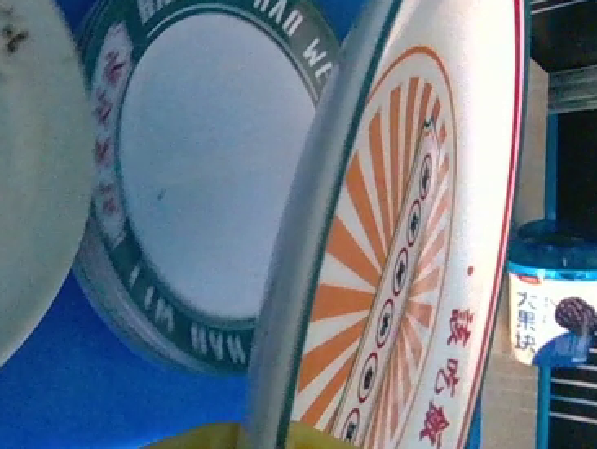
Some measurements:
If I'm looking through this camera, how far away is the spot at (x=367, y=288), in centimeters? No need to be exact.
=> 14 centimeters
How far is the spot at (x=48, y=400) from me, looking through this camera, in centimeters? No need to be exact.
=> 23 centimeters
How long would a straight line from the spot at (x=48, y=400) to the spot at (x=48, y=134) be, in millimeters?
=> 102 millimeters
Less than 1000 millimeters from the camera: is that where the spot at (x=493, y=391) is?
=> yes
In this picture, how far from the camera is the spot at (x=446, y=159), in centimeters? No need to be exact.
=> 18 centimeters
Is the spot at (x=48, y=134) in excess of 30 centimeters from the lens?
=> no
